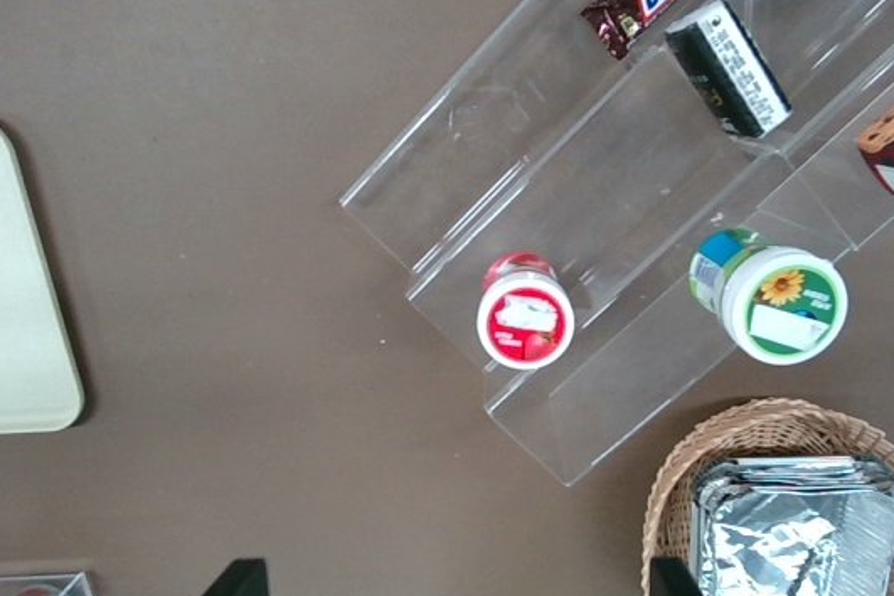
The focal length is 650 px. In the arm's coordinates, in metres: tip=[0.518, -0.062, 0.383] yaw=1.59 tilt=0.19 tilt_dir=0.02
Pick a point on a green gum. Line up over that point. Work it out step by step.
Green gum: pixel (771, 297)
Going straight down, the gripper lands at: (485, 313)
Gap right in the image ~ 0.134 m
Gap up in the image ~ 0.022 m
Image right, in the arm's axes = (cos(yaw), sin(yaw)) = (cos(1.59), sin(1.59)) = (-0.019, 1.000)
Image up, in the arm's axes = (-sin(yaw), cos(yaw)) = (-1.000, -0.019)
Move = gap right * image right + gap up * image up = 0.134 * (-0.019, 1.000) + 0.022 * (-1.000, -0.019) = (-0.025, 0.134) m
Goal = tip + move = (0.518, -0.062) + (-0.025, 0.134) = (0.493, 0.072) m
Length of the move = sqrt((-0.025)**2 + 0.134**2) = 0.136 m
Lined up before the move (within 0.02 m)? 0.136 >= 0.02, so no
